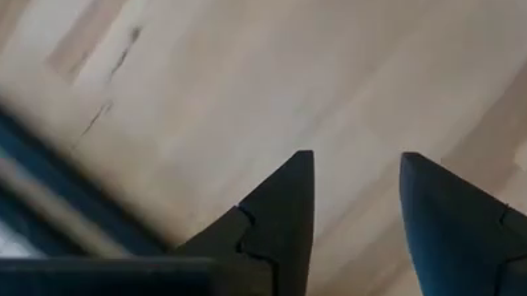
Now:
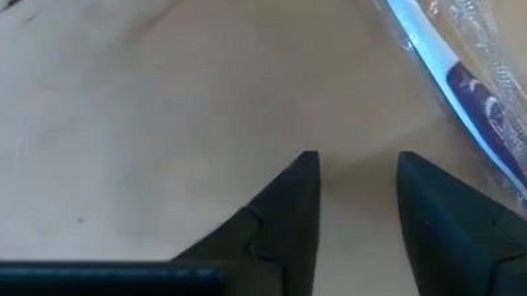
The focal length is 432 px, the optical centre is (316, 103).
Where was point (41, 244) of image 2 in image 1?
out of view
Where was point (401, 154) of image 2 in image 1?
on the gripper
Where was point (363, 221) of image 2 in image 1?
out of view
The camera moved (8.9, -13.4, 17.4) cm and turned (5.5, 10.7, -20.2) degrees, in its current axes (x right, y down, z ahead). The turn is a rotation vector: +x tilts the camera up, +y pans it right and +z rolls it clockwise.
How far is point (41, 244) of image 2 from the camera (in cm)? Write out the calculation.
In image 1: out of view, so can't triangulate
Depth ≈ 10.9 cm
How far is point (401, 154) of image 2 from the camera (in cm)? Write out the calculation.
In image 1: it moves with the camera, so can't triangulate
Depth ≈ 10.3 cm
